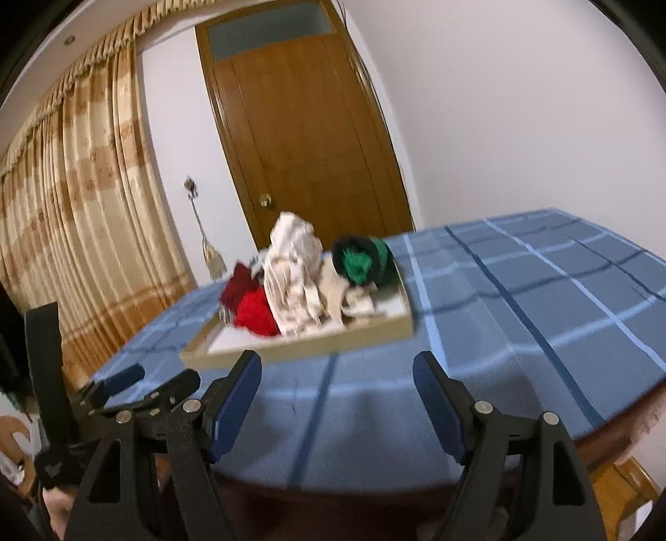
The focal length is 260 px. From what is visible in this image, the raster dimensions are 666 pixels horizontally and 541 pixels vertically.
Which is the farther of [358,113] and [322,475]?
[358,113]

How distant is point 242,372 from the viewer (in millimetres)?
93

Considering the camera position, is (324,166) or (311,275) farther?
(324,166)

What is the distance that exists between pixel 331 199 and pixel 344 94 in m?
0.648

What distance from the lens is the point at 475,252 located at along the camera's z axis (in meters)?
0.394

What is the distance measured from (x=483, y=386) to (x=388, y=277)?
22.2cm

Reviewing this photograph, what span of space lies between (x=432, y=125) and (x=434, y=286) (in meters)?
0.979

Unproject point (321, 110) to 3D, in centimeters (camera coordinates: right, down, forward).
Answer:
(-8.0, -97.6, 116.8)

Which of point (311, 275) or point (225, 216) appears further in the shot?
point (225, 216)

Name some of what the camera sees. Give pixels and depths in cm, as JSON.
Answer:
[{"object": "drawer", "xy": [308, 347], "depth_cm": 26.8}]

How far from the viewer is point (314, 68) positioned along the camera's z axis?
3.489 ft

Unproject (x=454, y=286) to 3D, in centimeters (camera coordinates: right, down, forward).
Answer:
(15.9, 0.0, 31.7)

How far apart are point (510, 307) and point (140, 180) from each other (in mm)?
1571

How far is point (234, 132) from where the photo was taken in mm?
1133

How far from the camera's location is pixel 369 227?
144.0 centimetres

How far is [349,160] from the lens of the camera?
4.242 feet

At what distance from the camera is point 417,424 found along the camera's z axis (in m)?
0.157

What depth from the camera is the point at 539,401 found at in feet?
0.409
